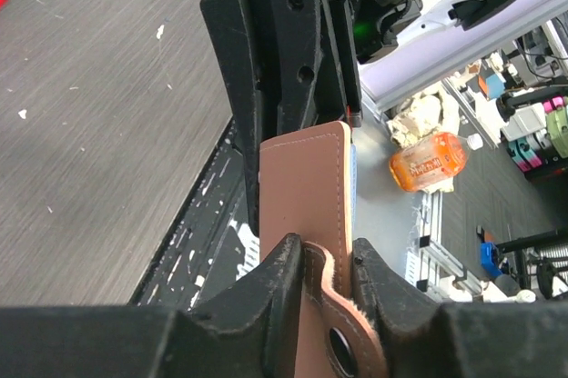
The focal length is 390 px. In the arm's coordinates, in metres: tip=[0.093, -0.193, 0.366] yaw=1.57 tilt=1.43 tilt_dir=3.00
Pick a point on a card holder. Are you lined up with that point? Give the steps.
Card holder: at (304, 180)
Where the gripper would land if it went straight down: (68, 338)
Error right in the image ≈ -0.016 m, ignoring height (the point only appears right of the landing spot because of the viewpoint)
Error up in the image ≈ 0.015 m
Image right, in the arm's axes = (cos(yaw), sin(yaw)) = (cos(1.57), sin(1.57)) = (0.001, 1.000)
Image up, in the arm's axes = (-sin(yaw), cos(yaw)) = (-1.000, 0.001)
Move = error right × image right + error up × image up = -0.016 × (0.001, 1.000) + 0.015 × (-1.000, 0.001) = (-0.015, -0.016) m
New position = tip + move = (0.093, -0.193) + (-0.015, -0.016) = (0.078, -0.209) m
Distance to move = √((-0.015)² + (-0.016)²) = 0.022 m
Lined up (within 0.02 m)? 0.022 ≥ 0.02, so no
